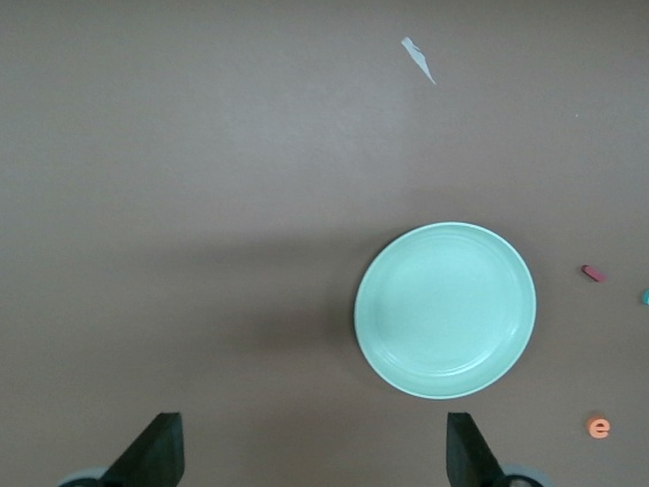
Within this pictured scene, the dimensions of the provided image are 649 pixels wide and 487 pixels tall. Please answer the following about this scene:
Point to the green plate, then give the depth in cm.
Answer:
(445, 308), 49.0 cm

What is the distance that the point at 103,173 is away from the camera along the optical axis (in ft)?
1.522

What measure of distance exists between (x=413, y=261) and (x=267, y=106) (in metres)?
0.221

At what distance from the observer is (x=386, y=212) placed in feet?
1.569

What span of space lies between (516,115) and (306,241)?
26.0cm

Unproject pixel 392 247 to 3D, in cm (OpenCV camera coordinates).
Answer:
(7.0, 0.4, 46.2)

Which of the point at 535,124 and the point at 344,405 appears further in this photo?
the point at 344,405

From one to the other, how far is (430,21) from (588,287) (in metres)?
0.342

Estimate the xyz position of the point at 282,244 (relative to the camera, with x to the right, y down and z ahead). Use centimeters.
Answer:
(-4.4, 0.1, 48.0)

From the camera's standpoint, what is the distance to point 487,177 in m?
0.476

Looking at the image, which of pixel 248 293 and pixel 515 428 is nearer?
pixel 248 293

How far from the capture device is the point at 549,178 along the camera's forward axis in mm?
478

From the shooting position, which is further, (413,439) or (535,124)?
(413,439)

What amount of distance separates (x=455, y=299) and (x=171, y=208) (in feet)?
1.047

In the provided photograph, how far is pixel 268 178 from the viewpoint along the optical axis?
469 mm

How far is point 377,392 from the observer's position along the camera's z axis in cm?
50.8

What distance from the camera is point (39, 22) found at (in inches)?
17.39

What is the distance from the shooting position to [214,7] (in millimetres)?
444
